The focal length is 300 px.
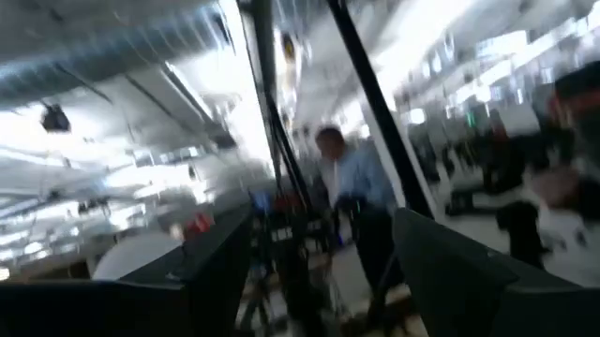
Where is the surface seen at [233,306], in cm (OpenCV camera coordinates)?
(-1.9, 3.7, 8.3)

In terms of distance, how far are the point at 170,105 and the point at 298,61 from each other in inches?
63.38

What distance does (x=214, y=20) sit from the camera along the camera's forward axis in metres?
2.450

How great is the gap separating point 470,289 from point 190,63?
3341 mm

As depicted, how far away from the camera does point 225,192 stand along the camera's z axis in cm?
433.8

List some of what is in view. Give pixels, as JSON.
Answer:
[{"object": "person", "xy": [354, 191]}]

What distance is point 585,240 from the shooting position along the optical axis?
2.365ft

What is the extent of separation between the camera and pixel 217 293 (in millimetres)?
71

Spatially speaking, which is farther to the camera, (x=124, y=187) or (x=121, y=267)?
(x=124, y=187)

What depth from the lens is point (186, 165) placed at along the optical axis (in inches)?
169.82

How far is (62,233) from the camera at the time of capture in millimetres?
3914

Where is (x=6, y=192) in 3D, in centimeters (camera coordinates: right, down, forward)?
(-355.9, 25.2, 361.4)

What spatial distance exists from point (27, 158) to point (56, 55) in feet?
6.702

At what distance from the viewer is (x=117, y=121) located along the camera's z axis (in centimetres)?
353.3

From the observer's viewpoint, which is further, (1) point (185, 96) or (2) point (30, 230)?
(2) point (30, 230)

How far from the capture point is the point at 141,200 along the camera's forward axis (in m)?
4.173

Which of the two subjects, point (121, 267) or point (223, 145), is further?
point (223, 145)

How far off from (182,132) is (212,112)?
566 millimetres
